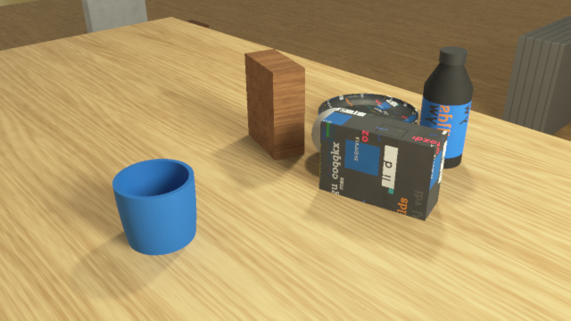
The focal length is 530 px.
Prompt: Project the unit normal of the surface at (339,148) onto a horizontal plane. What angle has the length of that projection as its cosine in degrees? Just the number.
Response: 0

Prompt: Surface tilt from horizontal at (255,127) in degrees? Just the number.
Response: 90

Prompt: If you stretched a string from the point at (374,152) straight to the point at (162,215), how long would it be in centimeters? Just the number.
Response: 21.9

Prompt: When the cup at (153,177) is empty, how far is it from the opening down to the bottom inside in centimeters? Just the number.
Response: 6.1

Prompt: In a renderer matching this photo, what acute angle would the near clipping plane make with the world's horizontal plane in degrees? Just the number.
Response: 61

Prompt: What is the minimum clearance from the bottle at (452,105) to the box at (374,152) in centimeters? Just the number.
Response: 7.1

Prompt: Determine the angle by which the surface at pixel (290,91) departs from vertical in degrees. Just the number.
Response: 0

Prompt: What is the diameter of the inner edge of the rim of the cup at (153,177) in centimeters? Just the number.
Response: 6.6

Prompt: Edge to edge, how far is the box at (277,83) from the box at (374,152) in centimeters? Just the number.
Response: 6.1

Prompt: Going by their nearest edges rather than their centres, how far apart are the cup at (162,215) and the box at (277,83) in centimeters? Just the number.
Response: 14.8

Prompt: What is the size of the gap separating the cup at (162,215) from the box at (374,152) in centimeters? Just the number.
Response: 14.4

